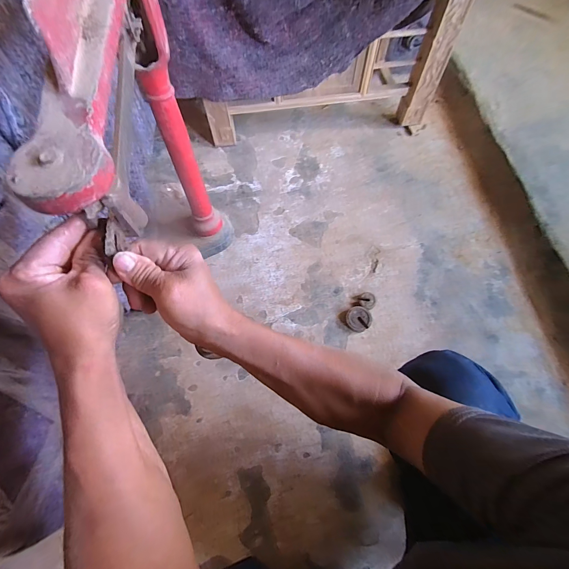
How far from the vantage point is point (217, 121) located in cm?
101.6

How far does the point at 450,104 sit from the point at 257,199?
0.838 m

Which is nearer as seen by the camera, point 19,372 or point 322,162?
point 19,372

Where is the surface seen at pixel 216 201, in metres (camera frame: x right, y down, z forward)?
(-0.227, -0.280, 0.999)

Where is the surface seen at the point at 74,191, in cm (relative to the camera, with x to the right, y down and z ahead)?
(-13.5, -6.0, 19.2)

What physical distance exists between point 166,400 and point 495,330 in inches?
34.38

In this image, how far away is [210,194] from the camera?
1011mm

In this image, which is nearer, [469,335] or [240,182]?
[469,335]

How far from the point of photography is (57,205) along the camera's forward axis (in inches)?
7.57

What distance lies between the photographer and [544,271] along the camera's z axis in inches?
31.40

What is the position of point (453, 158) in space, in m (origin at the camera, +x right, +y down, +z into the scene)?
(0.593, -0.442, 1.041)

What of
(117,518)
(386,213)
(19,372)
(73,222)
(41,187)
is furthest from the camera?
(386,213)

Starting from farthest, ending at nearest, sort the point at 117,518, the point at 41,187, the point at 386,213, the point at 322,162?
the point at 322,162 → the point at 386,213 → the point at 117,518 → the point at 41,187

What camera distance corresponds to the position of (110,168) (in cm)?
21.1

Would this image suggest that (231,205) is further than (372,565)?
Yes

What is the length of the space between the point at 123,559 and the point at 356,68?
119.5cm

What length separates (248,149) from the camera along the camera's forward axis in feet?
3.600

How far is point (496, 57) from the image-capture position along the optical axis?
120.0 centimetres

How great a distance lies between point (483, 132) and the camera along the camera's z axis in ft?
3.355

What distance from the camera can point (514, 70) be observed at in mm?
1101

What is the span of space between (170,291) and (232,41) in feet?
2.844

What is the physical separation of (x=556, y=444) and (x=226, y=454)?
0.644m

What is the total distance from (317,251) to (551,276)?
622mm
